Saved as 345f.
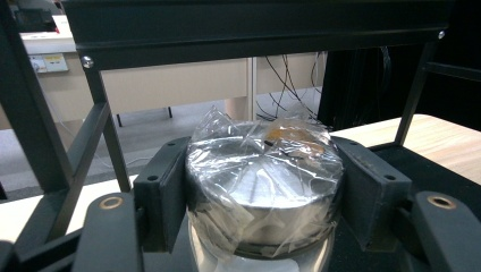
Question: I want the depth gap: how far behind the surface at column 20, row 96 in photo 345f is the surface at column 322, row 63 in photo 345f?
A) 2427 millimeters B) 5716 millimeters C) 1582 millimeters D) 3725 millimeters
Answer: C

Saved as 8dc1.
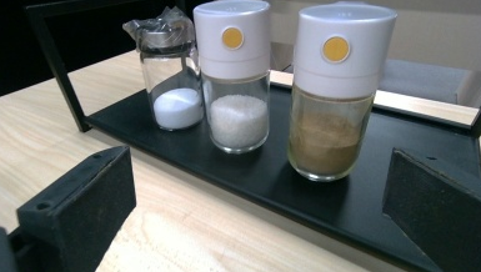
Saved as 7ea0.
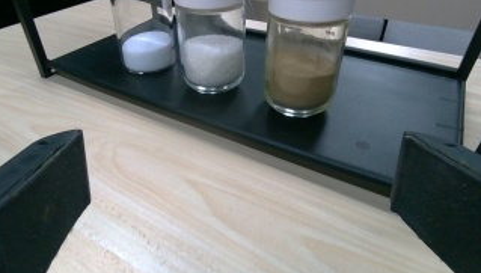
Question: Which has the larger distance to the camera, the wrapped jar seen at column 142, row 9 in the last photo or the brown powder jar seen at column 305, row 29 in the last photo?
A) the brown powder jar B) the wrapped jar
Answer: B

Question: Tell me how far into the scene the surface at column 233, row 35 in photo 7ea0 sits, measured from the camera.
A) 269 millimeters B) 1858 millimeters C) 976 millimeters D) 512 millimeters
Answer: A

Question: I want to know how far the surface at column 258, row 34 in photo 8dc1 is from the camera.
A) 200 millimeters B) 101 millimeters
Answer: A

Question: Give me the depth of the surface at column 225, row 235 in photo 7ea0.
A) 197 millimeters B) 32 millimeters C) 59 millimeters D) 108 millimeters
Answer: A

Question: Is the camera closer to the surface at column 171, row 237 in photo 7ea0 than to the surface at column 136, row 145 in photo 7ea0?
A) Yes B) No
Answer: A

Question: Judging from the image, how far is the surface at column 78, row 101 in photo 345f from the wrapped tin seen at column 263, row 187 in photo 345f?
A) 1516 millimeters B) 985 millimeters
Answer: A

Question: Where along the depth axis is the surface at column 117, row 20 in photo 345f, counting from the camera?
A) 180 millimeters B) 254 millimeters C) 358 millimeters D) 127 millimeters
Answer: A

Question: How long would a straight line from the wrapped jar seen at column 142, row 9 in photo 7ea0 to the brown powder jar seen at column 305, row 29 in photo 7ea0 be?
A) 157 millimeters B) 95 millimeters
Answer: A

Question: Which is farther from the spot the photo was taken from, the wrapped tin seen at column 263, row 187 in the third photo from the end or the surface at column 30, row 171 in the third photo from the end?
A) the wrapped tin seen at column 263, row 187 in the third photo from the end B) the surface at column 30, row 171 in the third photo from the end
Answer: B

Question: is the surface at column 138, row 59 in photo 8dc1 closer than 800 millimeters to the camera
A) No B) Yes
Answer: B

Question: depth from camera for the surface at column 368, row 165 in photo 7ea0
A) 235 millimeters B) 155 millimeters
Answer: A

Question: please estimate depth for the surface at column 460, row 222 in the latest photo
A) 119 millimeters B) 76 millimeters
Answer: B

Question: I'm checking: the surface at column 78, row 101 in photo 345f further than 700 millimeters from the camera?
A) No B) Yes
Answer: B

